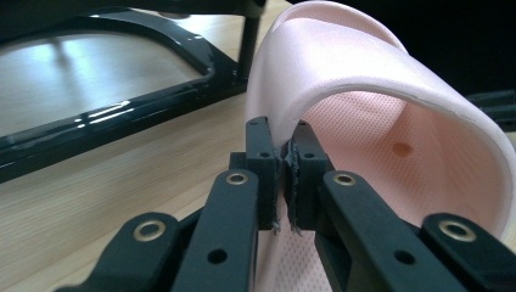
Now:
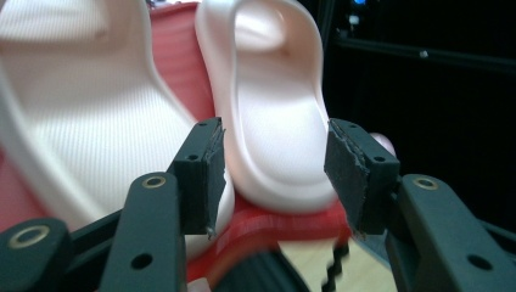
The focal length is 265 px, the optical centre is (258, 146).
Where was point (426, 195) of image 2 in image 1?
on the gripper
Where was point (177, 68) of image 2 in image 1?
out of view
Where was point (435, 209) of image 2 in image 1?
on the gripper
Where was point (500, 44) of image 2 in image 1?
out of view
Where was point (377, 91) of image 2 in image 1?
out of view
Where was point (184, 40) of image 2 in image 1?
out of view
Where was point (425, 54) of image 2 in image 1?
out of view
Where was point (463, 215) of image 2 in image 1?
on the gripper
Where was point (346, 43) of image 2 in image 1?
out of view
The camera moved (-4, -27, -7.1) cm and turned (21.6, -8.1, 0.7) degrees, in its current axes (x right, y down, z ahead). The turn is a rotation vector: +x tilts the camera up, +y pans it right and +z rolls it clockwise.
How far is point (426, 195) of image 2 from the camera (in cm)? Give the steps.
Match in image 1: it moves with the camera, so can't triangulate
Estimated depth ~ 6.7 cm
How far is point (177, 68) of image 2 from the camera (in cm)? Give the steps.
Match in image 1: out of view, so can't triangulate
Estimated depth ~ 25.2 cm
